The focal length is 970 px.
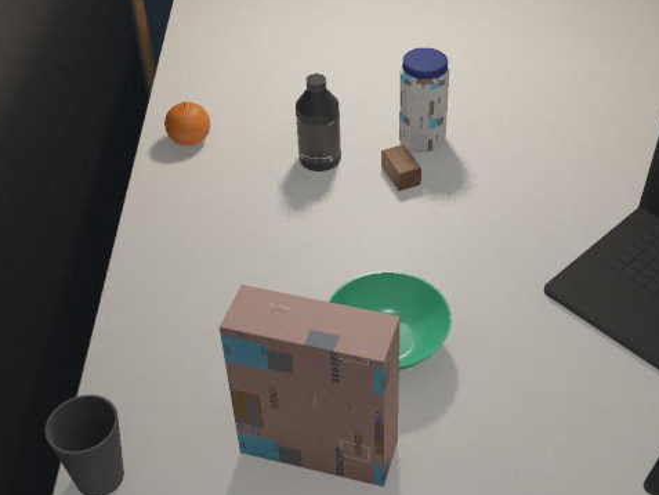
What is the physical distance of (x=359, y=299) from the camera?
4.152 ft

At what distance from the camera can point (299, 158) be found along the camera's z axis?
150.7 cm

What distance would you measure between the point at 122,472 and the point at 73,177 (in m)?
0.756

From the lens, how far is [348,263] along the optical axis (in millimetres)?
1343

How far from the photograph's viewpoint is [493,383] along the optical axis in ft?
3.891

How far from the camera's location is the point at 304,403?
40.35 inches

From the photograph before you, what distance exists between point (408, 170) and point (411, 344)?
0.309 m

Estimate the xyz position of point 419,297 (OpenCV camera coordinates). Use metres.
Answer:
(0.117, 0.066, 1.258)

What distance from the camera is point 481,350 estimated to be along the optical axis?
4.015 feet

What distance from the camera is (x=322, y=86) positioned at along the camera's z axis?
1.401 m

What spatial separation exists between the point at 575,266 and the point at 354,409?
45.4 cm

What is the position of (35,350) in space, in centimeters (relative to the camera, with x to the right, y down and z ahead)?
(-44.6, 15.5, 151.7)

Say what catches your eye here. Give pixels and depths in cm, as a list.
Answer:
- jar (423, 98): 143.3 cm

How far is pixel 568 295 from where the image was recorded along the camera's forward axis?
1.269m
